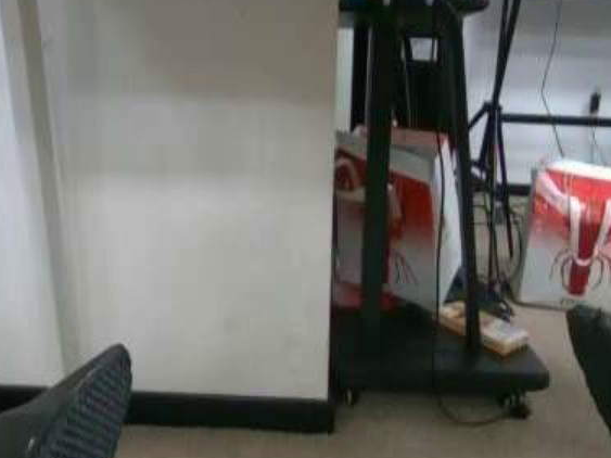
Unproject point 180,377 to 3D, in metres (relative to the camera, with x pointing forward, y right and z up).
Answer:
(0.915, -0.215, -0.195)

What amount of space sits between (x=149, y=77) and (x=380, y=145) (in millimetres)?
400

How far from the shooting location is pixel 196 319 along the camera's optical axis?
894 mm

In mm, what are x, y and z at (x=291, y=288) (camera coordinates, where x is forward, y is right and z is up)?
(885, -20, -76)

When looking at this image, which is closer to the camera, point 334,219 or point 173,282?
point 173,282

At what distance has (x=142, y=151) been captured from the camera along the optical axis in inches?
33.17

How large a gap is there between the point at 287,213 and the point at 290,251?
0.05 meters

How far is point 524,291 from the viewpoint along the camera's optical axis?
5.012 ft

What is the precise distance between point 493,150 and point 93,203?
3.861ft

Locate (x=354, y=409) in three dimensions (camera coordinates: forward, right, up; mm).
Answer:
(993, 96, -259)

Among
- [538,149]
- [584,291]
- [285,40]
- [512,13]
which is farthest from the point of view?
[538,149]

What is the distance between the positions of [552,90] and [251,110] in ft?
8.27

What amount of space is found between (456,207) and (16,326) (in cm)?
83.4

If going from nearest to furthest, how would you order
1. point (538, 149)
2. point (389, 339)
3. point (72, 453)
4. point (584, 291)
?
point (72, 453) < point (389, 339) < point (584, 291) < point (538, 149)

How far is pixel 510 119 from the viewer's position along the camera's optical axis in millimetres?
2678

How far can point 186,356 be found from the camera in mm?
908

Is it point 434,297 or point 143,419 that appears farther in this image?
point 434,297

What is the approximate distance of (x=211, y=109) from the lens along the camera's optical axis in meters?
0.83

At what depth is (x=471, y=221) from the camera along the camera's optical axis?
99.8cm

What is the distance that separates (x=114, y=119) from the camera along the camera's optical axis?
2.737 ft

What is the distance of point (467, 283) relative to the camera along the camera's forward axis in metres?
1.01

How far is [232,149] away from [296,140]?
100mm

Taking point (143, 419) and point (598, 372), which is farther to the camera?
point (143, 419)
